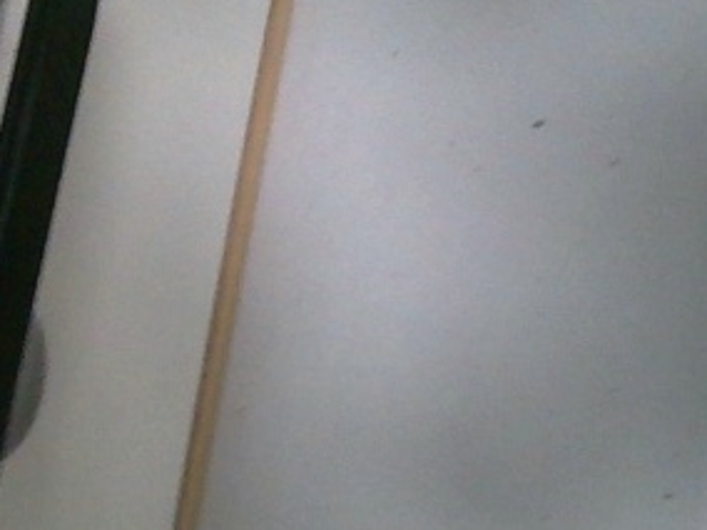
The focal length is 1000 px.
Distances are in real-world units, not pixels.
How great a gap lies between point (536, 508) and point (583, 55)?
0.135m

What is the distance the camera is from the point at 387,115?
0.326 meters

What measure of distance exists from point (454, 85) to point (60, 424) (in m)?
0.165

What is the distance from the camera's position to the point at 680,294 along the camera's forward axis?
28.5 centimetres

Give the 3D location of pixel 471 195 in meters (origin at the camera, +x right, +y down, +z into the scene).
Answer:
(0.035, -0.021, 0.311)

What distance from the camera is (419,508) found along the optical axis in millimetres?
291

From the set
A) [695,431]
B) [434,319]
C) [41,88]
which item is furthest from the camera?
[434,319]

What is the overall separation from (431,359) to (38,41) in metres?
0.168

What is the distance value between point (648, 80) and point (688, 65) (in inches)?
0.44

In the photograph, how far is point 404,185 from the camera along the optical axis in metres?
0.318

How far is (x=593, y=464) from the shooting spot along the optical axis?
0.281m

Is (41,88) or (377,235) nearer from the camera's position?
(41,88)

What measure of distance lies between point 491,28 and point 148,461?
0.561 feet

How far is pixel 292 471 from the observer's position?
11.99 inches

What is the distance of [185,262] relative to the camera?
288mm

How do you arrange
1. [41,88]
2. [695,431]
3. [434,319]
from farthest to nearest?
1. [434,319]
2. [695,431]
3. [41,88]

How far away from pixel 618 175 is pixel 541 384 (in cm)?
6.5

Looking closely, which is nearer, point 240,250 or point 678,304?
point 678,304

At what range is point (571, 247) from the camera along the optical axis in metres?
0.298

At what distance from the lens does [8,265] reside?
163mm

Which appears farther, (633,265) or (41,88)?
(633,265)

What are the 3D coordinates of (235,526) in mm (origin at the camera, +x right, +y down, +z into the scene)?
(-37, 82, 305)

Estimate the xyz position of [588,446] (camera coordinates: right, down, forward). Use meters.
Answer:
(0.064, 0.051, 0.282)
